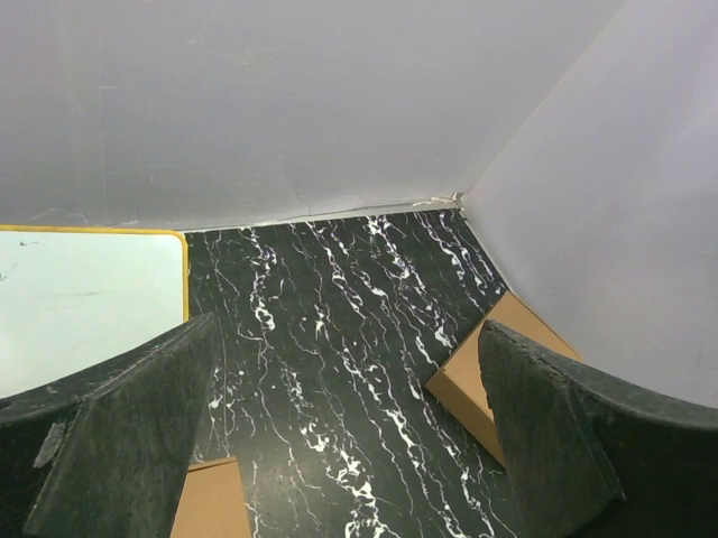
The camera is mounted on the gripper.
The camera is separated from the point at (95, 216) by 25.6 in.
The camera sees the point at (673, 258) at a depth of 28.4 in.
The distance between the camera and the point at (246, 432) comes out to 22.4 in.
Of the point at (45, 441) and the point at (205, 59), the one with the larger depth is the point at (205, 59).
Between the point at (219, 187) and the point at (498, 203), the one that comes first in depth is the point at (219, 187).
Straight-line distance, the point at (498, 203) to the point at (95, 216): 31.8 in.
